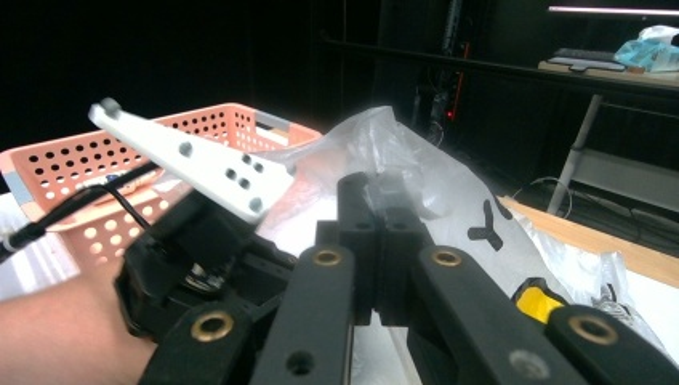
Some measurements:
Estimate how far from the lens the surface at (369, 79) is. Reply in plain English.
1.58m, roughly.
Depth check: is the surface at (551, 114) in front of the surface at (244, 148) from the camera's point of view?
no
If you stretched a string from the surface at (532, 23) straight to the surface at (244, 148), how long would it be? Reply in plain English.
Estimated: 1.62m.
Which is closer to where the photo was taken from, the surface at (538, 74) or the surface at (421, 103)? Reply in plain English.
I'd say the surface at (538, 74).
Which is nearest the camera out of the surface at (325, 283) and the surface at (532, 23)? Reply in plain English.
It looks like the surface at (325, 283) is nearer.
